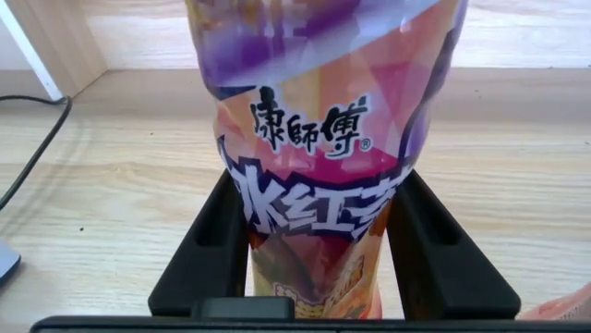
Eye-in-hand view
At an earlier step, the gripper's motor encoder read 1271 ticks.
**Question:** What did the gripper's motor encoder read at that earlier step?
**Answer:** It read 1271 ticks.

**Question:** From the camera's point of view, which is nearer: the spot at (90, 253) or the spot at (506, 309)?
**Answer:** spot at (506, 309)

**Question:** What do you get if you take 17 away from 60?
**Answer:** Taking 17 away from 60 leaves 43.

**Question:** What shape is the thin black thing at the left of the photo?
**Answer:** A long, curved line

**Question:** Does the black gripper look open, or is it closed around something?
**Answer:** It looks closed around the colourful item between its jaws.

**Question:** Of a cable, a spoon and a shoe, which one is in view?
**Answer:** Cable

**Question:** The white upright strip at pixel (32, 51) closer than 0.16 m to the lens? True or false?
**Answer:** false

